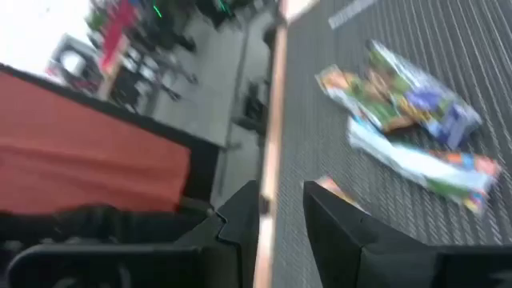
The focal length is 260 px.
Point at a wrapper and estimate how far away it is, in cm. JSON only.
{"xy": [458, 175], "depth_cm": 18.3}
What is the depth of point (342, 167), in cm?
28.6
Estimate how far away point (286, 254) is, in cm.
30.2
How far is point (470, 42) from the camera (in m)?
0.227
